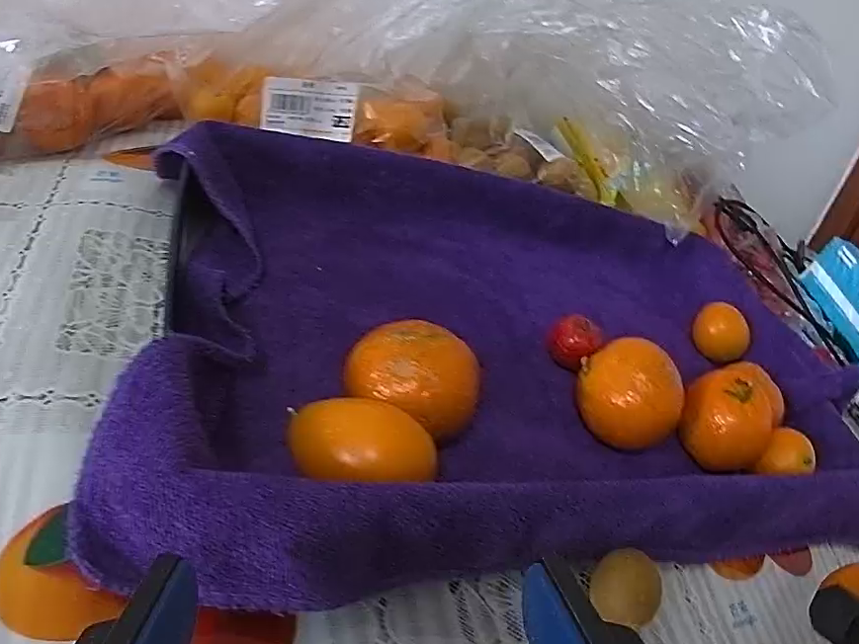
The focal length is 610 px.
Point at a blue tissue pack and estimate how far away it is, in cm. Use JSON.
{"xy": [845, 287], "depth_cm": 37.5}
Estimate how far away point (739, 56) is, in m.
0.20
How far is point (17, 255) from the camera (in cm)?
21.5
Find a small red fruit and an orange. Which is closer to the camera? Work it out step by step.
Small red fruit: pixel (576, 336), depth ~ 24.6 cm
Orange: pixel (417, 367), depth ~ 18.0 cm
Compare the depths: 18.0 < 24.6
Answer: orange
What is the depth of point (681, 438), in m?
0.24
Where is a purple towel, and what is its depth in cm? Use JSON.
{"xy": [329, 242], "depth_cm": 27.2}
